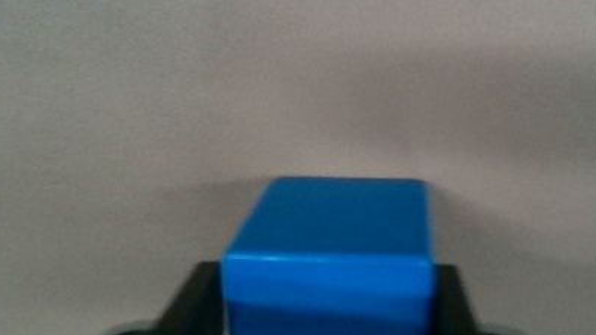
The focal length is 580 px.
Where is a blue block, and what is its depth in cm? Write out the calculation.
Location: (328, 314)
Endpoints: (223, 298), (431, 310)
Span in pixels = sqrt((431 - 223)^2 + (310 - 298)^2) = 208 px
Actual span ≈ 4.8 cm
Depth = focal length * actual span / span in pixels = 580 * 4.8 / 208 = 13.4 cm
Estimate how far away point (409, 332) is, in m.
0.133
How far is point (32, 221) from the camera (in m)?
0.188
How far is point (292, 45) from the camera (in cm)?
16.9
